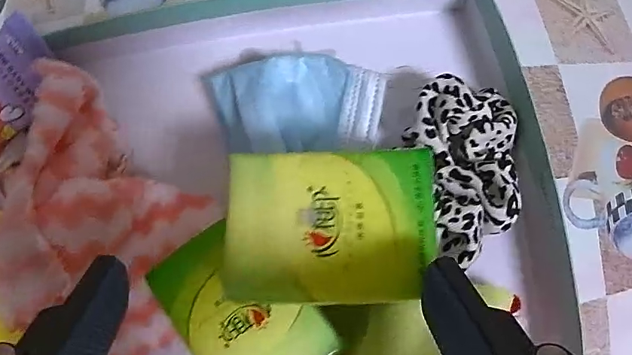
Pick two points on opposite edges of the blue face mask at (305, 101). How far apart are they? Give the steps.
Physical size ≈ 7.3 cm
Edge pixels: (215, 105), (383, 99)
Size in the image = √((383 − 215)² + (105 − 99)²) = 168 px
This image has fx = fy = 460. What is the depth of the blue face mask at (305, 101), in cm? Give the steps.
Distance = focal length × physical size ÷ size in the image = 460 × 7.3 ÷ 168 = 20.0 cm
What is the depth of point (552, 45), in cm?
21.7
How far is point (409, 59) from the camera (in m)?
0.221
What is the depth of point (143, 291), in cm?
16.9
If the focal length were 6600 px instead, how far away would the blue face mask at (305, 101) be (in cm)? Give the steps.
Distance = focal length × physical size ÷ size in the image = 6600 × 7.3 ÷ 168 = 286.8 cm
